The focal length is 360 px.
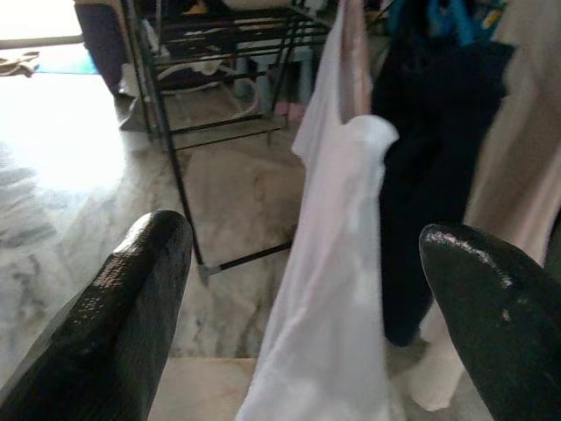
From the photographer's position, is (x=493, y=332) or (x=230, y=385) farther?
(x=230, y=385)

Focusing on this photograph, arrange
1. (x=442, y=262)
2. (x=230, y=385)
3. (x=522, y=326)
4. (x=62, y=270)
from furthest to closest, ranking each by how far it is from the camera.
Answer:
(x=62, y=270)
(x=230, y=385)
(x=442, y=262)
(x=522, y=326)

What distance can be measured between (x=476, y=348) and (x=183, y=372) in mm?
863

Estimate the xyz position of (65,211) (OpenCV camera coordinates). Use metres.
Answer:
(-0.716, 0.005, 1.164)

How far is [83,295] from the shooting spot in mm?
62

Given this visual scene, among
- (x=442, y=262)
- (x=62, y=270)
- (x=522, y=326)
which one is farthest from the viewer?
(x=62, y=270)

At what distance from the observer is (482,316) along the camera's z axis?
73mm

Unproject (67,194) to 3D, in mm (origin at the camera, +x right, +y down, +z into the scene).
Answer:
(-746, -55, 1228)

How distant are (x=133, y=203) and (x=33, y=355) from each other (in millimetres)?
1248

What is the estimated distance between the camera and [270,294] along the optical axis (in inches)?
38.23

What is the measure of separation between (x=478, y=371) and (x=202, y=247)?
3.404 feet

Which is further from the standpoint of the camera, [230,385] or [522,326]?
[230,385]

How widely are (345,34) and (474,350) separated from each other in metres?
0.32

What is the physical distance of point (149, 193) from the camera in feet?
4.11

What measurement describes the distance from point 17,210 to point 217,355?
2.799ft

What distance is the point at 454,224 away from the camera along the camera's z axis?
0.10 m

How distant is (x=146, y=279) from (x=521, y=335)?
0.07 metres

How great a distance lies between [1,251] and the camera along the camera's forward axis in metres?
1.03

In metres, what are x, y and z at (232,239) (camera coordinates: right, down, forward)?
(-0.156, 0.092, 1.102)

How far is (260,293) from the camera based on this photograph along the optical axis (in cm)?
97.1

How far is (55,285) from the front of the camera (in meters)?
0.95

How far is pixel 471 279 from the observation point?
7.8 cm

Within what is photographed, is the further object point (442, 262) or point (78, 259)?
point (78, 259)
